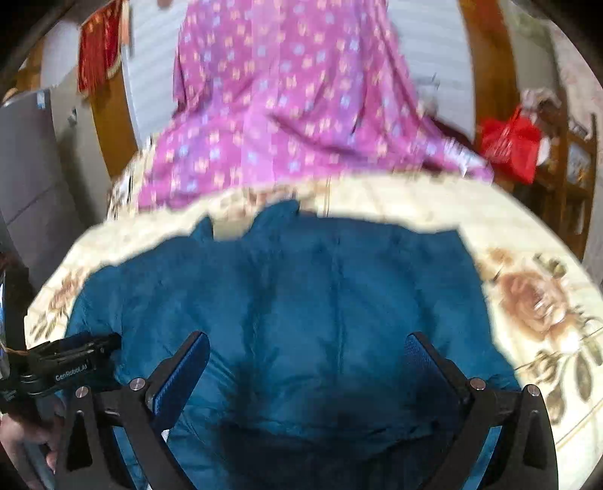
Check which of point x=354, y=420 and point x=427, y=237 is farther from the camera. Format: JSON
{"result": "point x=427, y=237"}
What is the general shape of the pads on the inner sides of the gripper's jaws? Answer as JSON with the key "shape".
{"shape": "elongated with rounded ends"}
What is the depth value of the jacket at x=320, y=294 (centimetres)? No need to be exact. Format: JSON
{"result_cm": 17}
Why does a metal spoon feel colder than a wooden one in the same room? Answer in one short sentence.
Metal conducts heat away from your hand faster than wood does.
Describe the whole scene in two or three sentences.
A blue puffy garment is spread out on a bed covered with a cream, flower-patterned sheet. A purple patterned cloth hangs at the far end of the bed, and a red plastic bag and a wooden chair or rack are on the right. Two dark gripper jaws reach in from the bottom of the view.
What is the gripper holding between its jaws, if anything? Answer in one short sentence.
The gripper's jaws are open and not holding anything.
